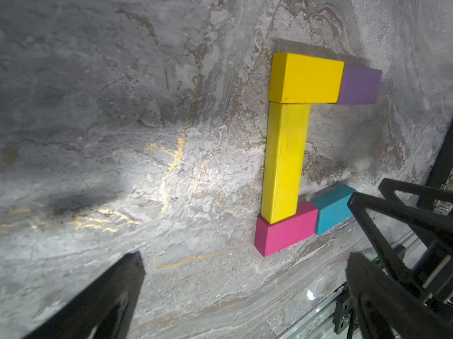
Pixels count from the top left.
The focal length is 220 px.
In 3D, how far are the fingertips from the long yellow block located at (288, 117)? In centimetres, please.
about 9.4 centimetres
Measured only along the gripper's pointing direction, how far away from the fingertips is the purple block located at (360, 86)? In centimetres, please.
about 12.5 centimetres
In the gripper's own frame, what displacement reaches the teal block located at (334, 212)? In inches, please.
right: 3.6 inches, then down: 2.7 inches, then forward: 4.1 inches
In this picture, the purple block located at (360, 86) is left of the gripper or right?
right
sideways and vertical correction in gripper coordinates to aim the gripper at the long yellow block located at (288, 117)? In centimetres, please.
right: 3.1 centimetres, then up: 3.6 centimetres
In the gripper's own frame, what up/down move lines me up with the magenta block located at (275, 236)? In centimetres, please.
down: 5.7 centimetres
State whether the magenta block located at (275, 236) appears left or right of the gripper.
right
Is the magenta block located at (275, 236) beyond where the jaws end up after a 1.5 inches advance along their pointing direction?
yep
